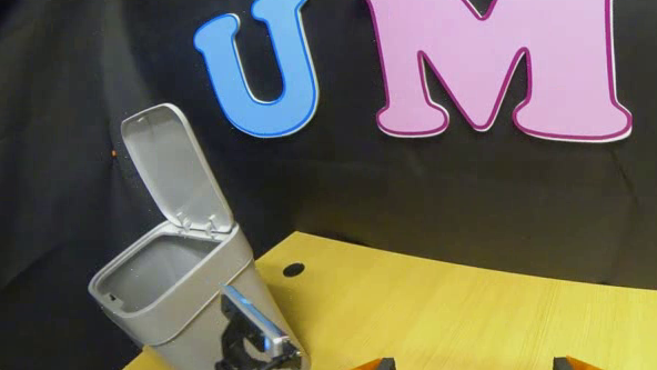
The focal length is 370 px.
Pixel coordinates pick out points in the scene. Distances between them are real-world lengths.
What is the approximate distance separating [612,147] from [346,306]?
0.583 m

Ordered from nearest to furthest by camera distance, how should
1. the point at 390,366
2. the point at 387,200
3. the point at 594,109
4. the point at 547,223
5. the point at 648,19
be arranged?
1. the point at 390,366
2. the point at 648,19
3. the point at 594,109
4. the point at 547,223
5. the point at 387,200

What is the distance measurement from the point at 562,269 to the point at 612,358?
214mm

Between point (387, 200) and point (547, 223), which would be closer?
point (547, 223)

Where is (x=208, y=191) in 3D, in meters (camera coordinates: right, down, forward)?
(-0.160, 0.006, 0.449)

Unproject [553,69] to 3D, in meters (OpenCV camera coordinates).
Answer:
(0.256, -0.170, 0.349)

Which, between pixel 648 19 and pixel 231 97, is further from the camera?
pixel 231 97

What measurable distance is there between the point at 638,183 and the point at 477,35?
32.1 centimetres

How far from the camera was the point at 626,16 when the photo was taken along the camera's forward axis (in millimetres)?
253

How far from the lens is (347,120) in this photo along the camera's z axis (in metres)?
0.609

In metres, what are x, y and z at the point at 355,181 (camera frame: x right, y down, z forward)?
(0.053, -0.007, 0.694)

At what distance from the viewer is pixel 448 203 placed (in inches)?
23.08

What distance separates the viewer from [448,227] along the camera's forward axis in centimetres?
62.0

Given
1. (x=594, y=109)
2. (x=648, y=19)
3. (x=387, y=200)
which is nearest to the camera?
(x=648, y=19)

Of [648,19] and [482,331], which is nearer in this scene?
[648,19]

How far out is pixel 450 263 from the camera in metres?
0.691

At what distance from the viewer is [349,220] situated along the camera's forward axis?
79.1 cm

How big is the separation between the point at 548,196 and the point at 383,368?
452mm

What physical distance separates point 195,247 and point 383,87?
1.311 feet

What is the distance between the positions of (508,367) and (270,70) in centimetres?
70.9

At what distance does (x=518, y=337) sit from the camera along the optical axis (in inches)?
18.19

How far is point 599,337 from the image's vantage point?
38.7 centimetres

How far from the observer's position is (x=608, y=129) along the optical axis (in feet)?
1.110
